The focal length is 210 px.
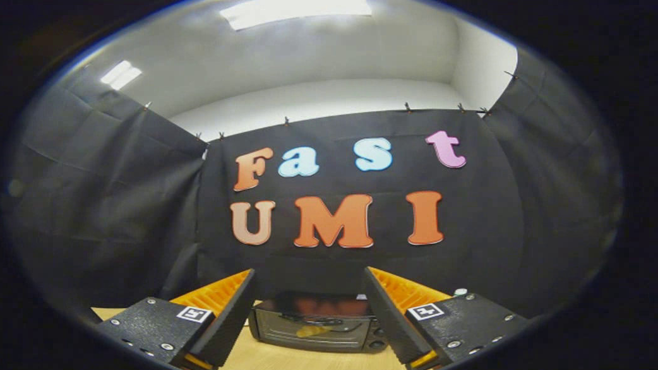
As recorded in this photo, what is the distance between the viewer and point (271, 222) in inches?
40.88

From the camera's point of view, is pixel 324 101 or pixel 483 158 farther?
pixel 324 101

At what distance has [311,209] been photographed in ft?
3.32

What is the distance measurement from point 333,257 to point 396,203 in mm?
418

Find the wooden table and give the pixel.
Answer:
(280,362)

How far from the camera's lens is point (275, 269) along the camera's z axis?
0.95m

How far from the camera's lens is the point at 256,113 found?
1.90 meters

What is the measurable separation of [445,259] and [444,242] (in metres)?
0.09

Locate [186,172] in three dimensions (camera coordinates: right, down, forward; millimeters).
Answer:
(-939, -119, 1140)

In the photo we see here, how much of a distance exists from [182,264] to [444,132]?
5.928 ft

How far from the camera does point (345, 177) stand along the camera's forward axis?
103.1 centimetres

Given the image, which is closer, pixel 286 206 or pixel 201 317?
pixel 201 317

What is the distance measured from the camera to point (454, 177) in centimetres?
92.1

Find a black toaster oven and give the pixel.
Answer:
(315, 326)

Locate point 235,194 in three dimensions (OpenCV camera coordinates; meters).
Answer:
(-0.557, 0.061, 1.143)

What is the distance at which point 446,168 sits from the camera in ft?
3.10

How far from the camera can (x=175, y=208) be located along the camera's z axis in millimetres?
1015

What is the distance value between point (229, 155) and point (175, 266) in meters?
0.91

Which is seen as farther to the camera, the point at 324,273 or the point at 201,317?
the point at 324,273
